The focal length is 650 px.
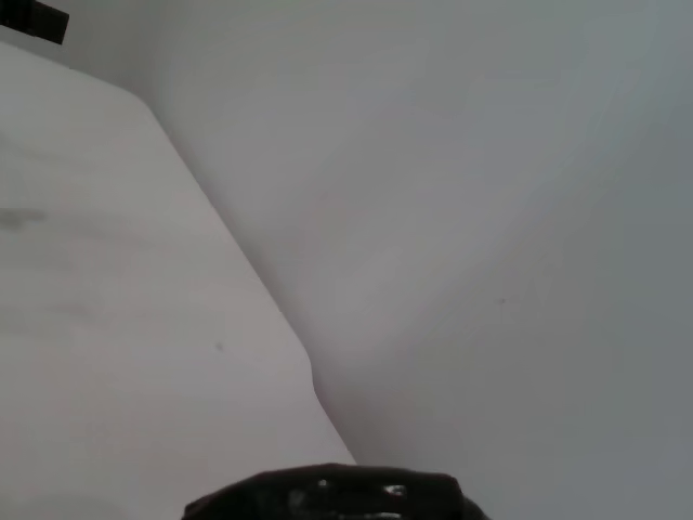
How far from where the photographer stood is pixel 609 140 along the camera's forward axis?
16.52 inches

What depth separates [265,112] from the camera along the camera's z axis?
0.619 m

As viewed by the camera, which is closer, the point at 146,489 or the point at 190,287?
the point at 146,489

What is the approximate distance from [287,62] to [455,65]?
18.1 cm

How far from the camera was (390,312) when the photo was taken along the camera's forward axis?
1.677 feet

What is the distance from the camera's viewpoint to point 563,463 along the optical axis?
42.0cm

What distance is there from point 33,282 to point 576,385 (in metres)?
0.338

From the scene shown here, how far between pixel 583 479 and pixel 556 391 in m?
0.055

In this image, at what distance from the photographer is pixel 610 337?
1.344ft

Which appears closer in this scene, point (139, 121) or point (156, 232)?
point (156, 232)

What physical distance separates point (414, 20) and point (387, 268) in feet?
0.648

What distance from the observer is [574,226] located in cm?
42.9

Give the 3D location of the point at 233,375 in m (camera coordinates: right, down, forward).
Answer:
(-0.083, 0.078, 0.450)

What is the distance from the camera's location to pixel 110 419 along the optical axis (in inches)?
13.78

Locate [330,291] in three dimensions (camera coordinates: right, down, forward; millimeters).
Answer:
(-20, 26, 550)

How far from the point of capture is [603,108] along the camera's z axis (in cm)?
42.3

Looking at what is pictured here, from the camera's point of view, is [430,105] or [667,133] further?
[430,105]
